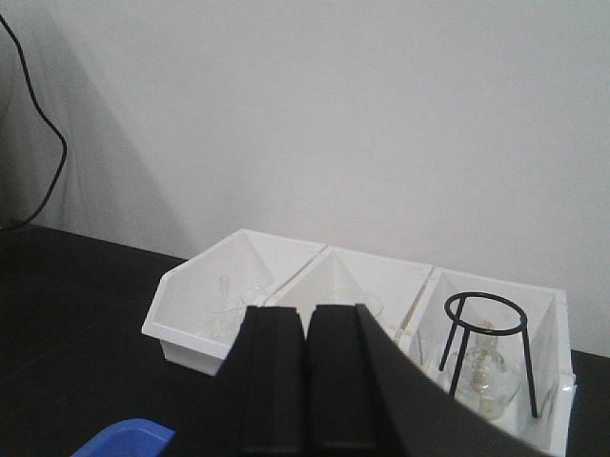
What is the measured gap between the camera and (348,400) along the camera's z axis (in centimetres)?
8.2

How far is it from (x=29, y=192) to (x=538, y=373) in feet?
3.529

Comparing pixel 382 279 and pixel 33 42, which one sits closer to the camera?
pixel 382 279

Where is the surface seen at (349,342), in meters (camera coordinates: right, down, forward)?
(0.009, 0.027, 0.099)

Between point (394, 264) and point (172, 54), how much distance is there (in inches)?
20.09

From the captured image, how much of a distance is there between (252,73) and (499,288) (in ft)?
1.569

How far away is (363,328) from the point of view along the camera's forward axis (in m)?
0.102

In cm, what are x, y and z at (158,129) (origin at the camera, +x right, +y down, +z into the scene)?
(-27.0, -15.9, 86.0)

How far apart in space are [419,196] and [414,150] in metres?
0.067

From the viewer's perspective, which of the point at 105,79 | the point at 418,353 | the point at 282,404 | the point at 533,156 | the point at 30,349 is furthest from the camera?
the point at 105,79

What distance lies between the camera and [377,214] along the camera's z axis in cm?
71.4

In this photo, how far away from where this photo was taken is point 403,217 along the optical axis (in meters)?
0.697

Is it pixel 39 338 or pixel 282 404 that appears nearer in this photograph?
pixel 282 404

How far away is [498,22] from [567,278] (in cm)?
33.9

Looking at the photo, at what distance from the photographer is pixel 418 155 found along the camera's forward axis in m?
0.659

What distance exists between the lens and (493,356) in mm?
512

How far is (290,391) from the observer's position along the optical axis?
3.23 inches

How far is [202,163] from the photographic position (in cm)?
83.8

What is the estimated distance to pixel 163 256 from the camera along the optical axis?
93.5 cm

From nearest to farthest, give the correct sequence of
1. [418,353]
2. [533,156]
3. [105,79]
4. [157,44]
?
1. [418,353]
2. [533,156]
3. [157,44]
4. [105,79]

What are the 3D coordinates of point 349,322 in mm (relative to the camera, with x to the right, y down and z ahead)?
(10, 25, 107)

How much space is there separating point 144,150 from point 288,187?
0.312 m

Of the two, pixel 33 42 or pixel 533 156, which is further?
pixel 33 42
